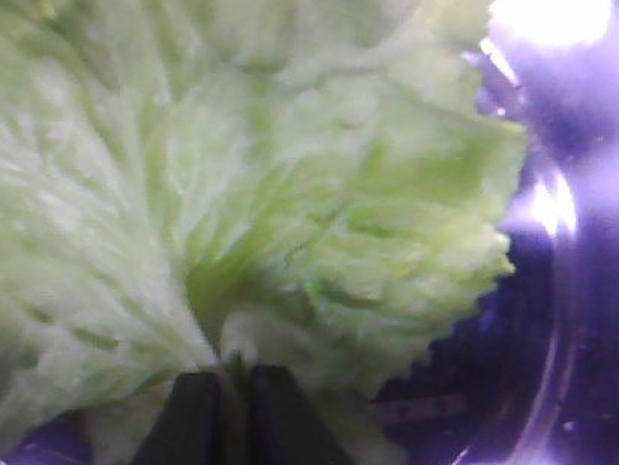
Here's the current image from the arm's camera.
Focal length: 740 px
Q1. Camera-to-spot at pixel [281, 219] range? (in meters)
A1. The depth is 0.119m.

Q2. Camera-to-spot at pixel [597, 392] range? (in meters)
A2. The depth is 0.151m.

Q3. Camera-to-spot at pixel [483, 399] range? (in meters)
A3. The depth is 0.154m.

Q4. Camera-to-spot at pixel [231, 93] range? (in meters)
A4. The depth is 0.118m.

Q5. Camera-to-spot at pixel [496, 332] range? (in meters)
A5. The depth is 0.154m.

